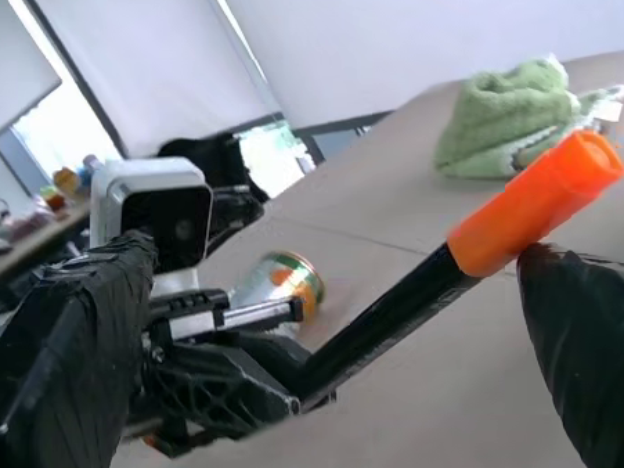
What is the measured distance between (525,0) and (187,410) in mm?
807

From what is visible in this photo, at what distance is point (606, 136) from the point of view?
491 mm

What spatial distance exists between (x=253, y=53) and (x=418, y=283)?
1.376m

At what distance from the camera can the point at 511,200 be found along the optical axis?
96mm

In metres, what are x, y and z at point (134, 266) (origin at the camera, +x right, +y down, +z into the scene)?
(-0.030, 0.006, 0.091)

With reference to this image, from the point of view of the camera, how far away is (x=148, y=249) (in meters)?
0.108

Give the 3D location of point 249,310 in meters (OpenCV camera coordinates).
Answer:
(-0.028, 0.034, 0.242)

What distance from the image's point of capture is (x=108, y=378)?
0.075 meters

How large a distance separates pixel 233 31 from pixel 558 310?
4.651 ft

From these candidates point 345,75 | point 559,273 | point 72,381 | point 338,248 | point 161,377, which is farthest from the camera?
point 345,75

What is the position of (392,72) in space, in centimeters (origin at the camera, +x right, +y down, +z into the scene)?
(15.8, -31.9, 107.8)

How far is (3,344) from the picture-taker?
2.40 inches

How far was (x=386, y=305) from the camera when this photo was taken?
0.412ft

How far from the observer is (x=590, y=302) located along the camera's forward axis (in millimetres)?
78

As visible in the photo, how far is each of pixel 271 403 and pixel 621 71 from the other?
59.3cm

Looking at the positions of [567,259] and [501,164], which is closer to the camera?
[567,259]

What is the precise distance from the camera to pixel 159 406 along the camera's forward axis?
196 millimetres

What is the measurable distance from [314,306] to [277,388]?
27.5 cm

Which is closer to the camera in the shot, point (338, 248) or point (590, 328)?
point (590, 328)

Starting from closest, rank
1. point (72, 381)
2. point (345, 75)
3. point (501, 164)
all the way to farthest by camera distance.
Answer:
point (72, 381)
point (501, 164)
point (345, 75)

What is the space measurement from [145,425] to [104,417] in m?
0.137

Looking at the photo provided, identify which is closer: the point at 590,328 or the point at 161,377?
the point at 590,328

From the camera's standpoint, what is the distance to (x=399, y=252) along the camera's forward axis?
0.495 metres
